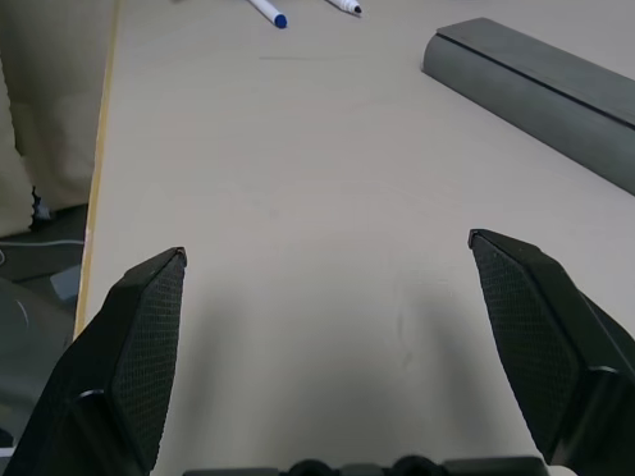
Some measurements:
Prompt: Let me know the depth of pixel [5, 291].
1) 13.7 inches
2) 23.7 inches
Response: 1

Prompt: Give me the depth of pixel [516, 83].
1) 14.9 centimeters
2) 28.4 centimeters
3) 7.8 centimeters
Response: 2

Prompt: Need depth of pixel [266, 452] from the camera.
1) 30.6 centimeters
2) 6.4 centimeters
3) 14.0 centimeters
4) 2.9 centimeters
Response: 3

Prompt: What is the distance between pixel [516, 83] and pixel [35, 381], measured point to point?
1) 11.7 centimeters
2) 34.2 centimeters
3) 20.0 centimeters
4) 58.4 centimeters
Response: 2

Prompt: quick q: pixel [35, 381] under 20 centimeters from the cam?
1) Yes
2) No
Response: 2

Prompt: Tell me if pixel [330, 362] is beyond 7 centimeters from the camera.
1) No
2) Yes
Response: 2

